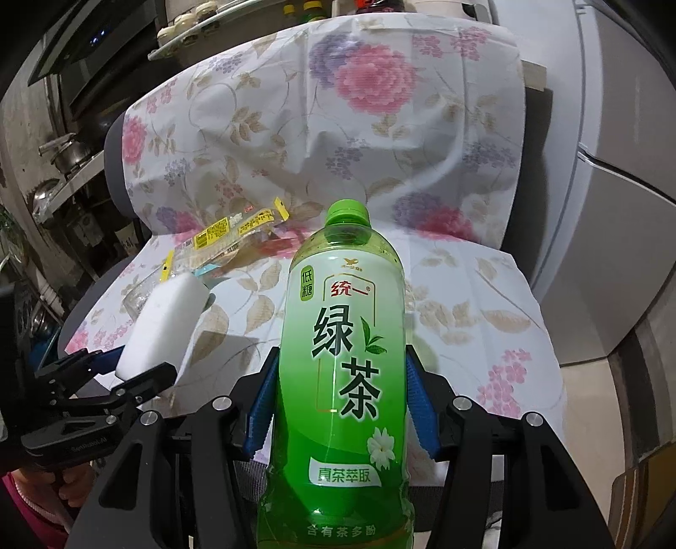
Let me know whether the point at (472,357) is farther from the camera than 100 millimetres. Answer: Yes
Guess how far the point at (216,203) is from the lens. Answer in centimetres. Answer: 41.2 centimetres, roughly.
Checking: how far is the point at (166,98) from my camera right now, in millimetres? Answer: Roughly 304 millimetres.
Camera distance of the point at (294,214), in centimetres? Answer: Roughly 42.2 centimetres from the viewpoint.
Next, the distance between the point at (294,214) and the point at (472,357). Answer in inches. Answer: approx 13.6 inches
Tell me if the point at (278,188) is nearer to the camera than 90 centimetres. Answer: Yes
